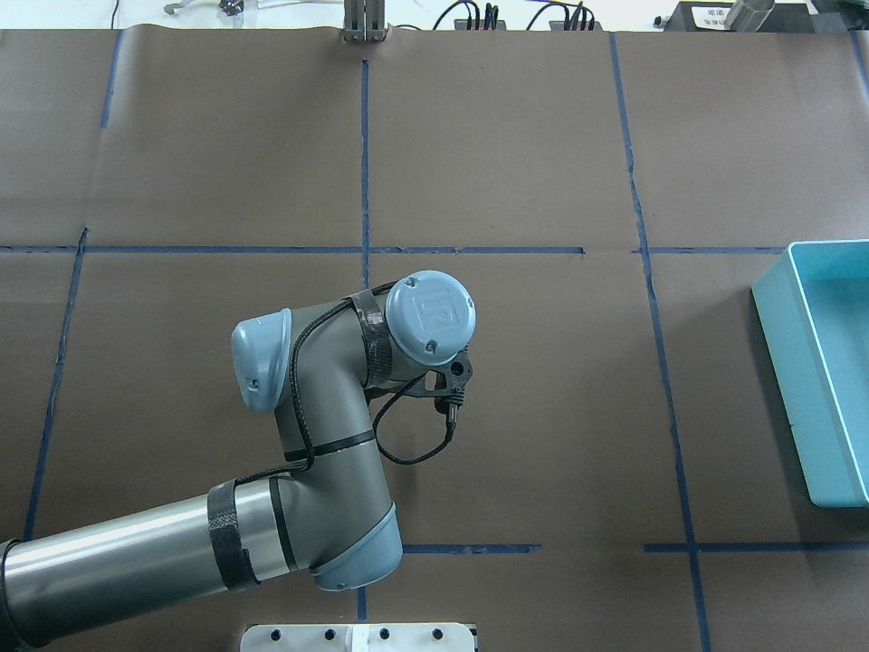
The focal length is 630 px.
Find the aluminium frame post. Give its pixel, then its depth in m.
(363, 20), 0.991 m
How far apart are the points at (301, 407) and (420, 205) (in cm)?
51.7
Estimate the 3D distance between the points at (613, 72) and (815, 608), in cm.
79.9
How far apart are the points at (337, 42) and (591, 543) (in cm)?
83.5
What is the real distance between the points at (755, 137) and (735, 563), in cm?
63.4
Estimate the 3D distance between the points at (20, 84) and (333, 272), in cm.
59.1
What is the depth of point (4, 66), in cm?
101.4
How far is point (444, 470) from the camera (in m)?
0.792
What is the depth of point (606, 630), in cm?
73.0
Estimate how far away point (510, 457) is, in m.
0.794
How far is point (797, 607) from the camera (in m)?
0.738
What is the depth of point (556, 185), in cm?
93.8
